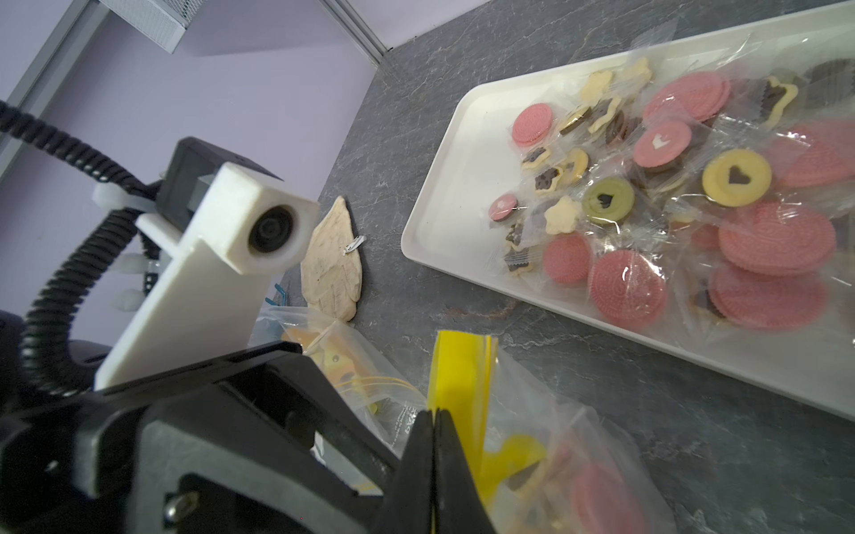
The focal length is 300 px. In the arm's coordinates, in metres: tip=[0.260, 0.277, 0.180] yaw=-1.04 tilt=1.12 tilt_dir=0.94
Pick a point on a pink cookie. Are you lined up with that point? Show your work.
Pink cookie: at (666, 139)
Spot straight below the gripper: (580, 436)
Offset right in the picture ≈ 0.100 m
Offset up in the picture ≈ 0.155 m
Picture right, in the arm's axes = (cos(yaw), sin(yaw)) = (cos(-1.04), sin(-1.04)) = (0.506, -0.862)
Picture up, in the arm's axes = (-sin(yaw), cos(yaw)) = (0.862, 0.506)
Move = offset right * picture right + offset up * picture up = 0.100 * (0.506, -0.862) + 0.155 * (0.862, 0.506) = (0.184, -0.008) m
Goal = tip + move = (0.260, 0.277) + (0.184, -0.008) = (0.444, 0.269) m
Length of the move = sqrt(0.184^2 + (-0.008)^2) = 0.184 m
Lined up (within 0.02 m)? 0.184 >= 0.02, so no
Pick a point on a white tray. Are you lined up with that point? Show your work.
White tray: at (432, 236)
Spot straight below the gripper: (580, 436)
Offset right in the picture ≈ -0.126 m
Offset up in the picture ≈ 0.199 m
Picture right, in the arm's axes = (cos(yaw), sin(yaw)) = (cos(-1.04), sin(-1.04)) = (0.506, -0.862)
Picture up, in the arm's axes = (-sin(yaw), cos(yaw)) = (0.862, 0.506)
Move = offset right * picture right + offset up * picture up = -0.126 * (0.506, -0.862) + 0.199 * (0.862, 0.506) = (0.108, 0.209) m
Goal = tip + move = (0.260, 0.277) + (0.108, 0.209) = (0.368, 0.486) m
Length of the move = sqrt(0.108^2 + 0.209^2) = 0.235 m
Lined up (within 0.02 m)? 0.235 >= 0.02, so no
